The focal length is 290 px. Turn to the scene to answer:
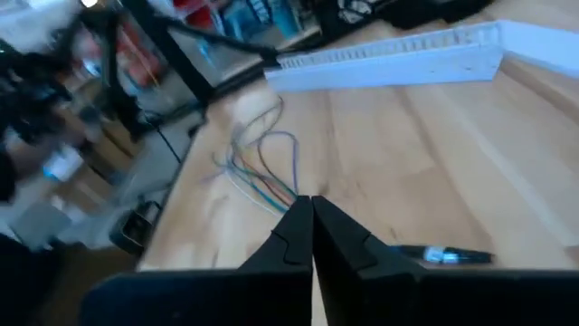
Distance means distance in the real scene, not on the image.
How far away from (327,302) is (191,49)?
732mm

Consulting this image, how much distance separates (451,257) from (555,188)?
0.097 m

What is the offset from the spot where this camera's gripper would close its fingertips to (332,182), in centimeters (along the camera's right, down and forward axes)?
(4.2, 0.5, 23.3)

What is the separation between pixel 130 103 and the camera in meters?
0.792

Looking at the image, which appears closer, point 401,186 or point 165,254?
point 401,186

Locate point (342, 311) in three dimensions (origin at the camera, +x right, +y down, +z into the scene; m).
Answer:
(0.013, 0.036, 0.071)

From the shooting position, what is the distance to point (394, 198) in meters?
0.284

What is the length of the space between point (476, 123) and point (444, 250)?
0.513 feet

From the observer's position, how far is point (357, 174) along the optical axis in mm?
332

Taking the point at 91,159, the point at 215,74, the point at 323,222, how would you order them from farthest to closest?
the point at 91,159 → the point at 215,74 → the point at 323,222

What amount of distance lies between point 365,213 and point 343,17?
50.0 cm

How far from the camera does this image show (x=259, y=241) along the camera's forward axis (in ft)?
1.088

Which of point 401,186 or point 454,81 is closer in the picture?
point 401,186

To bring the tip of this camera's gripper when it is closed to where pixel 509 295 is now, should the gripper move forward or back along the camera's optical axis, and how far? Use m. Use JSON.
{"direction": "back", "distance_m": 0.074}

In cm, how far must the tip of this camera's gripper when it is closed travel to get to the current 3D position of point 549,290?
7.7

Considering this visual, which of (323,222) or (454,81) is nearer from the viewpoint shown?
(323,222)

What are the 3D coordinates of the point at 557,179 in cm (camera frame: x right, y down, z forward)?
(20.9, 1.4, 22.3)

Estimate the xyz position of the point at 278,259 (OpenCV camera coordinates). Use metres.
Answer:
(-0.002, 0.021, 0.062)

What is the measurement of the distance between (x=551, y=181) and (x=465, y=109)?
0.401ft

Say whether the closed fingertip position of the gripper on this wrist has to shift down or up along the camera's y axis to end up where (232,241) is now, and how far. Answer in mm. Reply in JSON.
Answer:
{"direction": "down", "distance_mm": 78}

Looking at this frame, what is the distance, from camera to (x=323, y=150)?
0.393 meters

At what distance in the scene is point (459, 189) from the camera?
0.258 metres

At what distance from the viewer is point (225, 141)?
0.556 meters

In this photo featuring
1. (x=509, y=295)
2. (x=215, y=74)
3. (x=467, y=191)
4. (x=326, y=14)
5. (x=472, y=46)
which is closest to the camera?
(x=509, y=295)

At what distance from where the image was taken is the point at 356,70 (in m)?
0.445

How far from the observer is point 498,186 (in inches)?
9.53

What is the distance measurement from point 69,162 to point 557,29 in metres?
3.348
